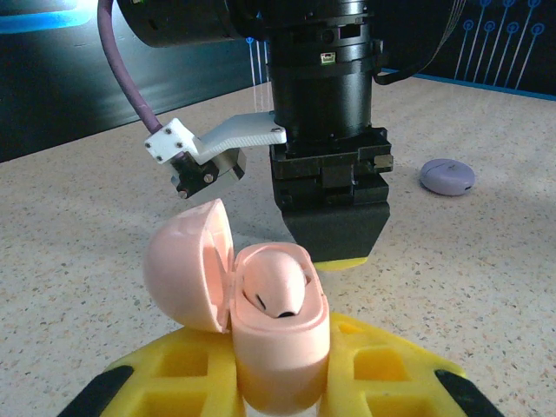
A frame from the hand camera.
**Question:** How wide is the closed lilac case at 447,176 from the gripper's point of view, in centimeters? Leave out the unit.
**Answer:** 5.0

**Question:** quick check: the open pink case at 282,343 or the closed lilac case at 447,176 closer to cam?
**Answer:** open pink case

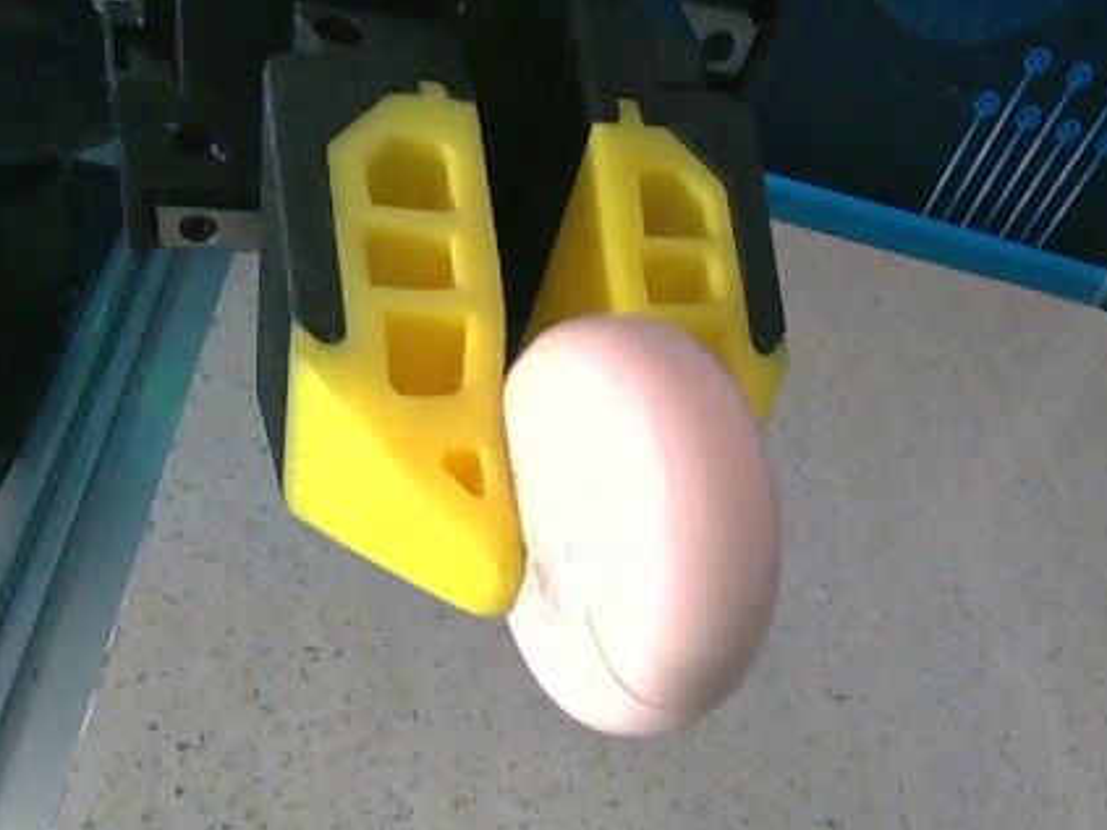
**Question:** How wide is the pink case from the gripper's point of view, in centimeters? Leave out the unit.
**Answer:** 3.0

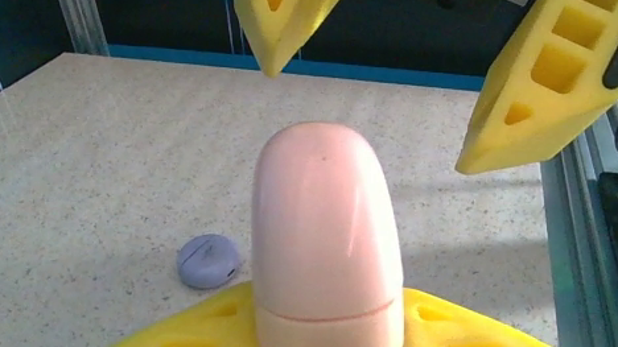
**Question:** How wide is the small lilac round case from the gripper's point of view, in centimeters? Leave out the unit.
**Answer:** 5.1

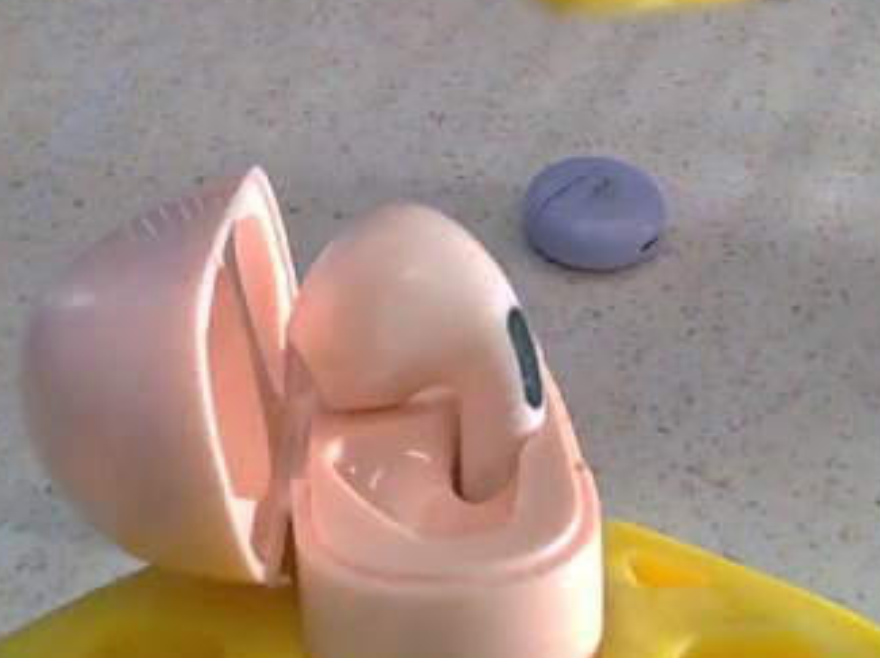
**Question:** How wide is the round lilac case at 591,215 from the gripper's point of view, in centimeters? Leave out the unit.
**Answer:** 4.9

